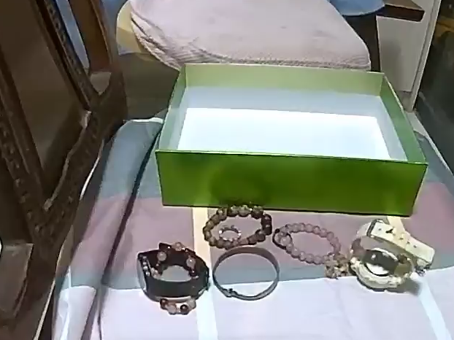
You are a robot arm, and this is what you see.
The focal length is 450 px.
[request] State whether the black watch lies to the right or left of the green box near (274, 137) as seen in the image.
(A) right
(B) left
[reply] B
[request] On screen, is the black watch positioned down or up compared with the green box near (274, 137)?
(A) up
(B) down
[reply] B
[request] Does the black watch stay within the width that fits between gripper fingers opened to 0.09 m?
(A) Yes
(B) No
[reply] A
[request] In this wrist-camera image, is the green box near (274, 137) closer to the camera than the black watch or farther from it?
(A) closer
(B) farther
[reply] B
